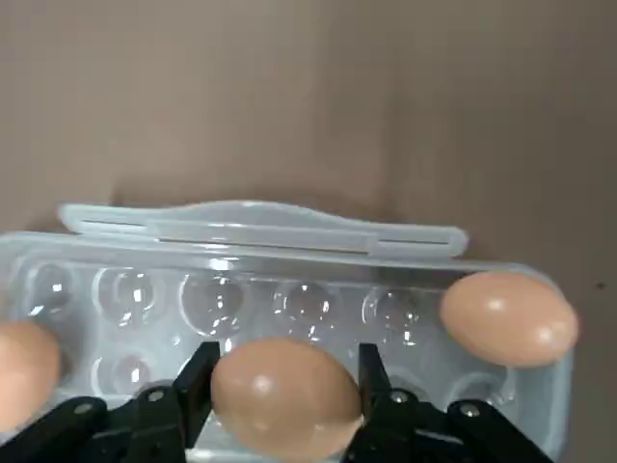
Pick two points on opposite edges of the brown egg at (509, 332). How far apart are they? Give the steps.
Physical span ~ 4.0 cm
Edges: (509, 273), (509, 365)
Apparent span = 365 - 273 = 92 px
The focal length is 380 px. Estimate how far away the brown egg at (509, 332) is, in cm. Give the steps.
Depth = focal length * physical span / apparent span = 380 * 4.0 / 92 = 16.5 cm
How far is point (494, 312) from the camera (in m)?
0.16
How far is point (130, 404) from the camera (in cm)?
10.2
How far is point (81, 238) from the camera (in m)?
0.20
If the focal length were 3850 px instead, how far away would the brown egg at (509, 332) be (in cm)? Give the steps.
Depth = focal length * physical span / apparent span = 3850 * 4.0 / 92 = 167.4 cm
